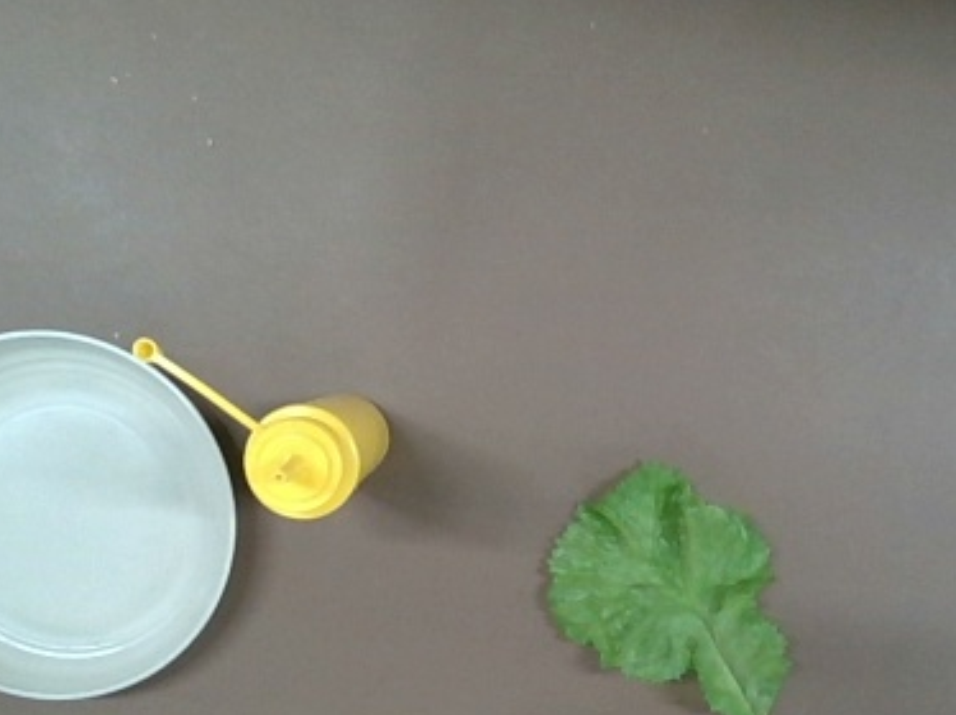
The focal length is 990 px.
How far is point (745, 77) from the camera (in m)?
0.532
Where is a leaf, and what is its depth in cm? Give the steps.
Position in the image: (660, 573)
Edges: (568, 529), (789, 647)
Size in the image = √((789 - 568)² + (647 - 529)²) = 251 px
Actual size ≈ 14.4 cm
Distance from the camera = focal length · actual size / size in the image = 990 · 14.4 / 251 = 56.8 cm
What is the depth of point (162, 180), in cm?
52.9
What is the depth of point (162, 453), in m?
0.541
